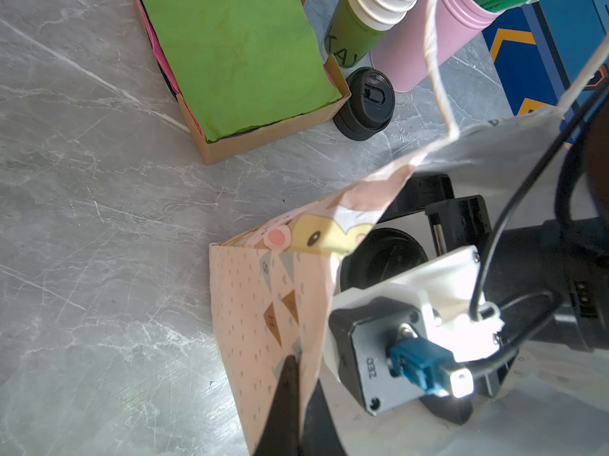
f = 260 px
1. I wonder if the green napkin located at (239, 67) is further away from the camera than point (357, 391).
Yep
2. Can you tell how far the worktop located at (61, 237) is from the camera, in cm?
~26.1 centimeters
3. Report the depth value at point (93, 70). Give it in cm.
~29.0 centimeters
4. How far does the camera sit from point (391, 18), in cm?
~31.6 centimeters
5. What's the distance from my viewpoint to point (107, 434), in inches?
~10.1 inches
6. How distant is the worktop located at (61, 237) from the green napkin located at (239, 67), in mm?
~263 millimeters
